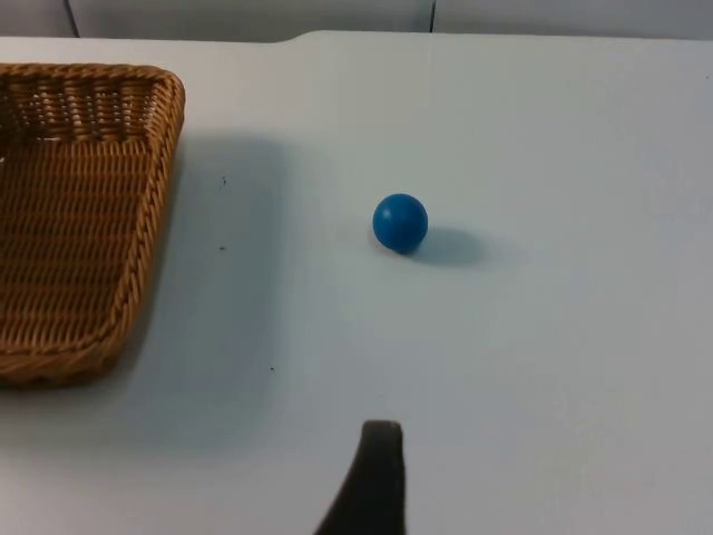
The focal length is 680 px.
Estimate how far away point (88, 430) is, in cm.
42.9
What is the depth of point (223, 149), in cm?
61.4
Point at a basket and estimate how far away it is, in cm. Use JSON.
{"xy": [67, 223], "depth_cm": 53.4}
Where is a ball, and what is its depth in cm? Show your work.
Position in the image: (400, 221)
Edges: (387, 248), (413, 196)
Span in pixels = √((413 − 387)² + (248 − 196)²) = 58 px
Actual span ≈ 4.4 cm
Depth = focal length × actual span ÷ span in pixels = 680 × 4.4 ÷ 58 = 51.6 cm
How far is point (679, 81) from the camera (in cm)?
69.8
